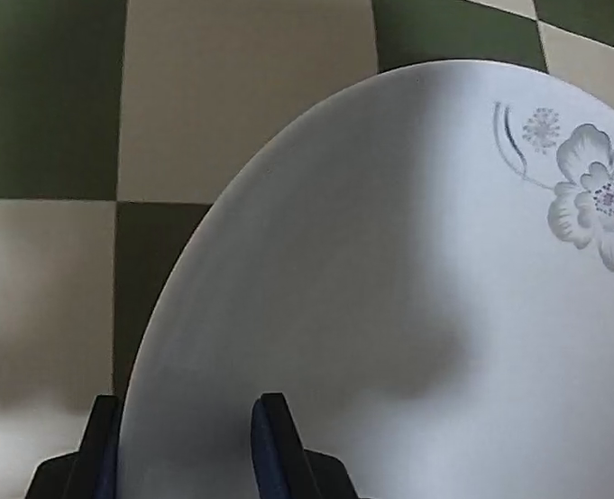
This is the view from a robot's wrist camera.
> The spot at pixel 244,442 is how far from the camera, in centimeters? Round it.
It's roughly 12 cm from the lens.
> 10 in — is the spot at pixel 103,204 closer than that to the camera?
yes
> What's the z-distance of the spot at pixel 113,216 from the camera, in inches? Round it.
About 5 in.
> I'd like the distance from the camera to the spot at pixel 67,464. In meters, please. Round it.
0.09 m or so.
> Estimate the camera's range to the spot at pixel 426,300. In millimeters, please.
Looks like 150 mm.
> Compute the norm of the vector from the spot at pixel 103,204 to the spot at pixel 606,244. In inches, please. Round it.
Just about 6 in.
